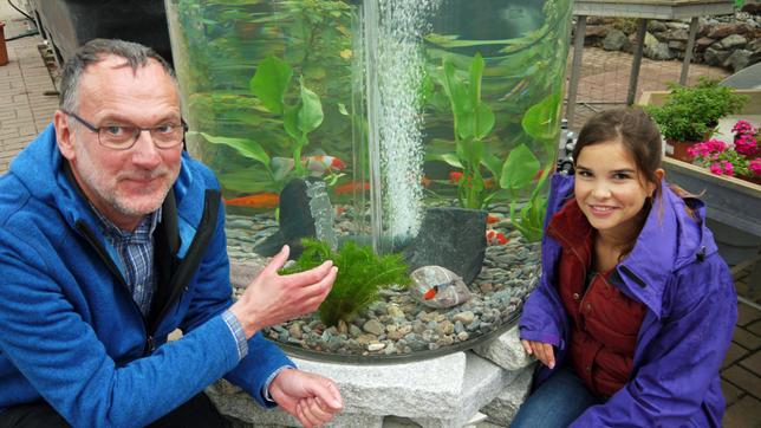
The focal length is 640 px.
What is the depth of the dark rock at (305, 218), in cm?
220.5
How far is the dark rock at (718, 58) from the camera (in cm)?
779.7
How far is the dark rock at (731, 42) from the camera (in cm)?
773.6
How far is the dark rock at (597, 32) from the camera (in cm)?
904.7
